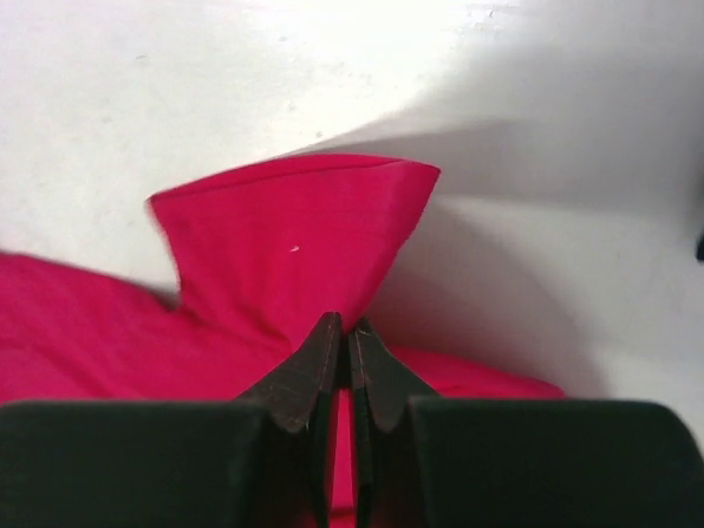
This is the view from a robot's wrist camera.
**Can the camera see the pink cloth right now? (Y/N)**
Y

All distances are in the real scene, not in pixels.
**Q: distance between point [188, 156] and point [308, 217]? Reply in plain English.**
The direct distance between point [188, 156] and point [308, 217] works out to 0.064 m.

